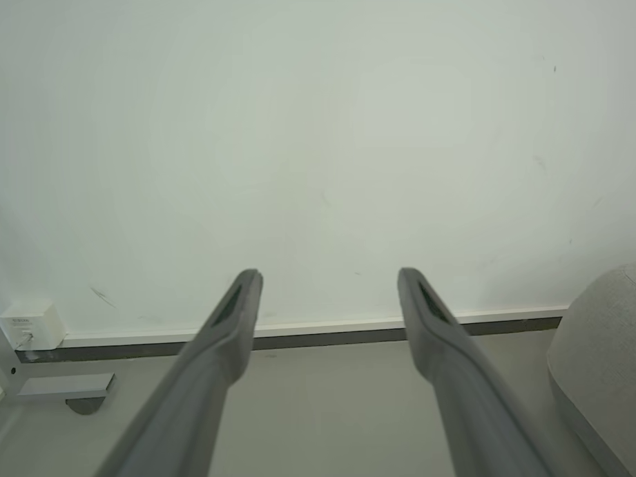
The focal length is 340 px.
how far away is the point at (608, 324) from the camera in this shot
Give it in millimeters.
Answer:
474 mm
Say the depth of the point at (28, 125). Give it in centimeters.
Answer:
55.3 cm
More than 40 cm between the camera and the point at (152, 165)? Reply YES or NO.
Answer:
YES
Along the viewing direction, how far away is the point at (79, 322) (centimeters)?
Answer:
72.4 cm
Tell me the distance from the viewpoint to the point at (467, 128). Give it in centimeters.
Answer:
61.3 cm
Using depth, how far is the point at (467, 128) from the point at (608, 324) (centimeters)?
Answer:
39.0 cm
